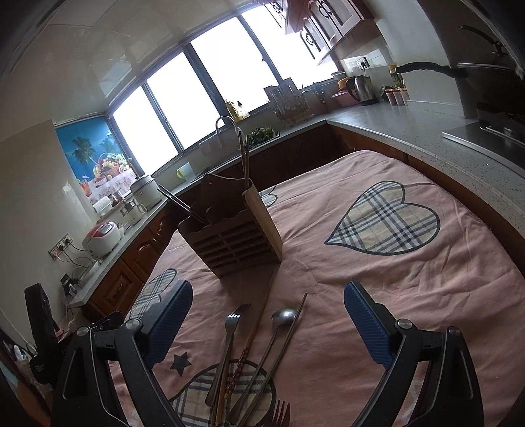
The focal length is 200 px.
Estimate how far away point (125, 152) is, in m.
1.996
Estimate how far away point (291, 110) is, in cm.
147.1
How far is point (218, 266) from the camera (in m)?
0.378
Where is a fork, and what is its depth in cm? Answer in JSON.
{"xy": [230, 325], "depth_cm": 27.1}
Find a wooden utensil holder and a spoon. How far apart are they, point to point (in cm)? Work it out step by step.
Wooden utensil holder: at (245, 237), depth ~ 33.1 cm
Spoon: at (283, 316), depth ~ 24.6 cm
Gap in the image plane ~ 11.4 cm
Depth gap = 33.1 - 24.6 = 8.5 cm
Straight-line distance = sqrt(gap in the image plane**2 + depth gap**2) = sqrt(11.4**2 + 8.5**2) = 14.2 cm
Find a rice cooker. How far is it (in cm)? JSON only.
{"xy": [101, 240], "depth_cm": 102.2}
